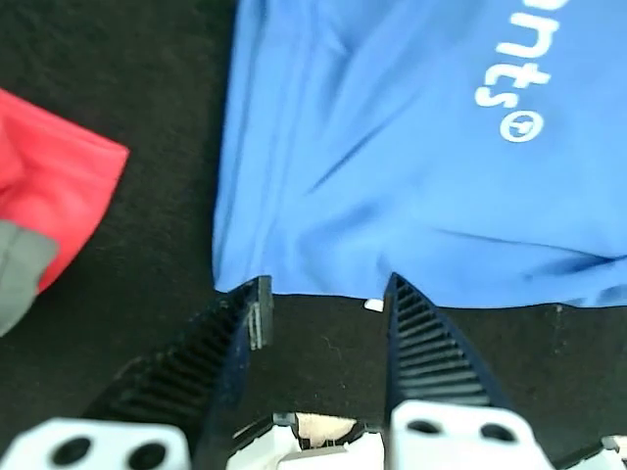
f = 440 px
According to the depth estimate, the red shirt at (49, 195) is 184mm from the camera.
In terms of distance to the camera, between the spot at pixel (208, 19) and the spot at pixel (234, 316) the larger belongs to the spot at pixel (208, 19).
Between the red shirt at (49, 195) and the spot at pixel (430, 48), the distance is 165mm.
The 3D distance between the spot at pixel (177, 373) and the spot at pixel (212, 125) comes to 116mm.
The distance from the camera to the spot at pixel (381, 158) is 188mm.
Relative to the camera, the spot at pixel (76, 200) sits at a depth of 186mm.
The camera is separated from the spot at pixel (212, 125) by 181mm.
